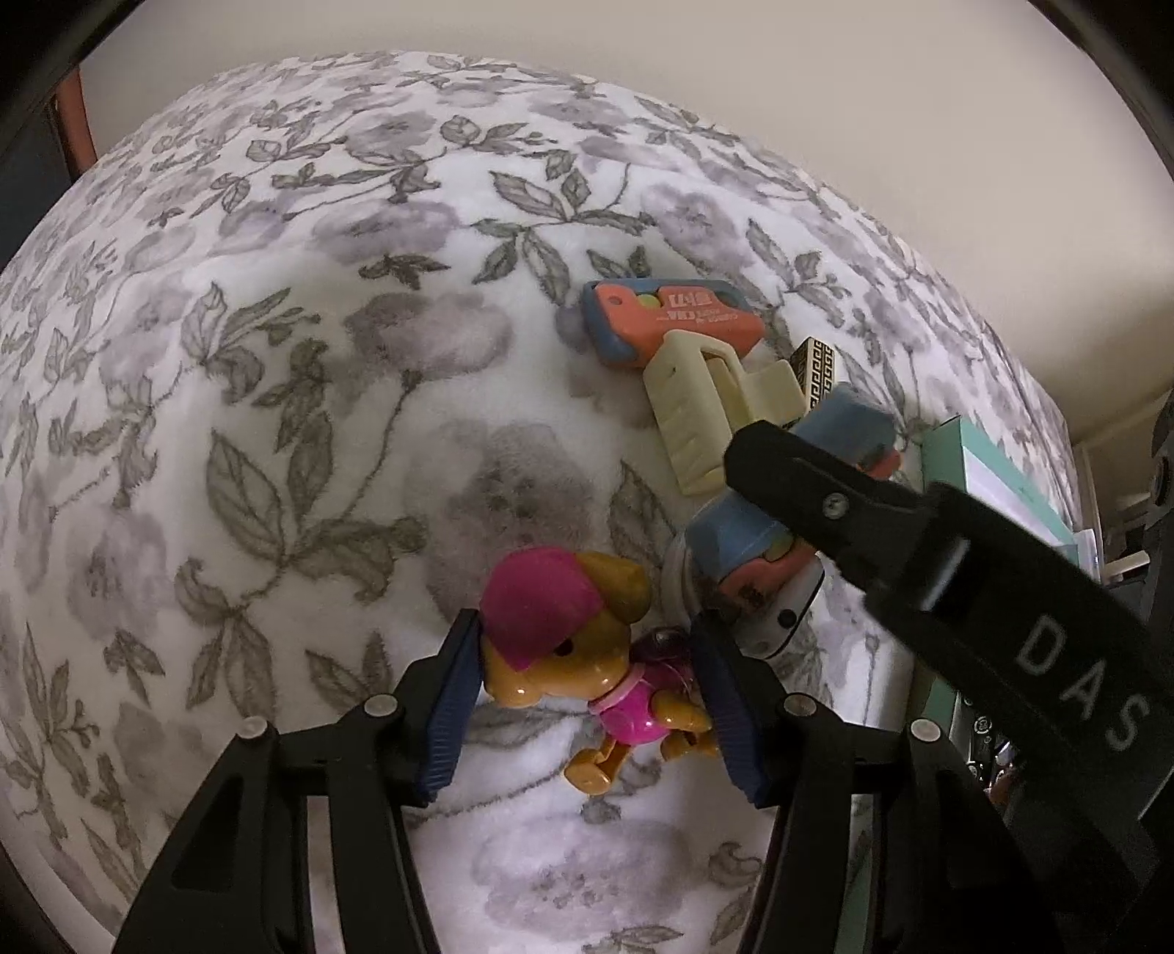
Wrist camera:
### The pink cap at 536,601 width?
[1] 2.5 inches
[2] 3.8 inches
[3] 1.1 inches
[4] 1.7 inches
[3] 1.1 inches

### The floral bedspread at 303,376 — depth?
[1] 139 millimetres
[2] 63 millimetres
[1] 139 millimetres

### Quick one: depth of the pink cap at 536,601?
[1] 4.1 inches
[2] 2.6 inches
[1] 4.1 inches

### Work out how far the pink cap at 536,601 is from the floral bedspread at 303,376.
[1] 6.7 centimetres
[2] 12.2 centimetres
[2] 12.2 centimetres

